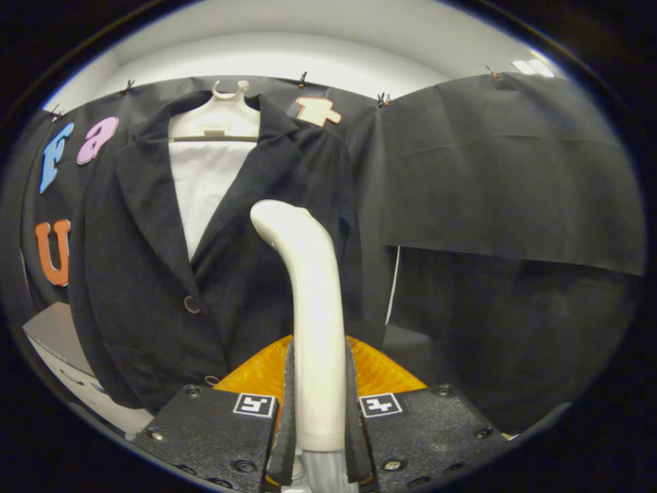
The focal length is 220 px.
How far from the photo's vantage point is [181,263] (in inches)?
7.45

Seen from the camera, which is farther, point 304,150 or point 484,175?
point 484,175

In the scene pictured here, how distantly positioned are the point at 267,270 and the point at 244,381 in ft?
0.563

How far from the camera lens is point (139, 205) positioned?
0.565 ft

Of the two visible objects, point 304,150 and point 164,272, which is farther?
point 304,150

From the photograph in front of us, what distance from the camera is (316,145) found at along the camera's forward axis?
10.87 inches

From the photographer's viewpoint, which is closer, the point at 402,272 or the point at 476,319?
the point at 476,319

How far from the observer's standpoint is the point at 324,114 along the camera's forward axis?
737mm

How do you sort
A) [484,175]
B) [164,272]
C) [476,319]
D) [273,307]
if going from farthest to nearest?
1. [476,319]
2. [484,175]
3. [273,307]
4. [164,272]

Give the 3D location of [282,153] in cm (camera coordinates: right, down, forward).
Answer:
(-5.3, -12.8, 23.7)

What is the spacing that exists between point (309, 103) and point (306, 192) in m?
0.733

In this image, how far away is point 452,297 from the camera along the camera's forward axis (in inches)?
24.71

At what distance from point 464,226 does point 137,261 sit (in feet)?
2.243

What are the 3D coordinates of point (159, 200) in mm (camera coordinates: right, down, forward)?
(-189, -59, 187)

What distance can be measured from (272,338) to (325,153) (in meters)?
0.283

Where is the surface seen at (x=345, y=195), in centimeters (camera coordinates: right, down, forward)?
(2.4, -8.1, 30.0)

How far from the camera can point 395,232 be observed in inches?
29.27

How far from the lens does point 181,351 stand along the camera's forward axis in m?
0.186

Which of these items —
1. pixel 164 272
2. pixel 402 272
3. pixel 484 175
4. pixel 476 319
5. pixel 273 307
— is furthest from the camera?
pixel 402 272

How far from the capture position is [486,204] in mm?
451

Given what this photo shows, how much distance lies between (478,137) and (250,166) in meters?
0.614

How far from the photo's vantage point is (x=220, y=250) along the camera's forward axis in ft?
0.714

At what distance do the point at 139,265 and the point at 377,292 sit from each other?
0.784 metres
